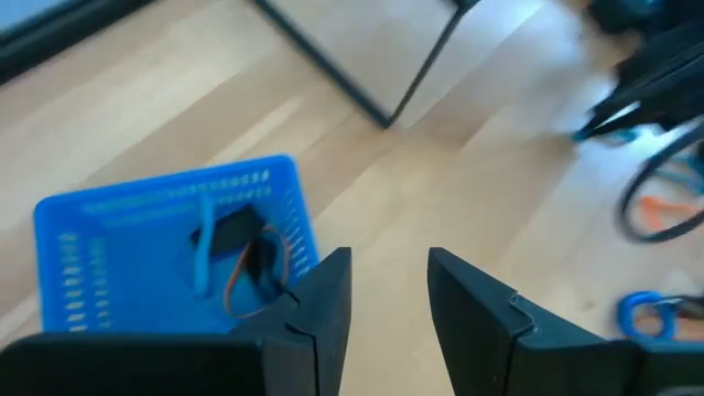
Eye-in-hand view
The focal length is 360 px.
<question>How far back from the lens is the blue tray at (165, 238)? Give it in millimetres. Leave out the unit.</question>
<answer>266</answer>
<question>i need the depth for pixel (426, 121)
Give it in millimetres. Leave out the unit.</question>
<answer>340</answer>
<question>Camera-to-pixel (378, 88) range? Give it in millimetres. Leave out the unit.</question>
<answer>340</answer>
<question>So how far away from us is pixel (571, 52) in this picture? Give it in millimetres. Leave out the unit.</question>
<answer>403</answer>
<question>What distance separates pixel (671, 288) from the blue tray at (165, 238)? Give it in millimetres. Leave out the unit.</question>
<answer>461</answer>
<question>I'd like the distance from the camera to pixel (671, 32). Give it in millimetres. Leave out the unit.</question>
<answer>291</answer>
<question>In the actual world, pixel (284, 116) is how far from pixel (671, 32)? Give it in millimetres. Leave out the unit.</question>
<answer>330</answer>
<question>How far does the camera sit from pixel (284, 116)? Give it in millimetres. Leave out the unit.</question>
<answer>314</answer>
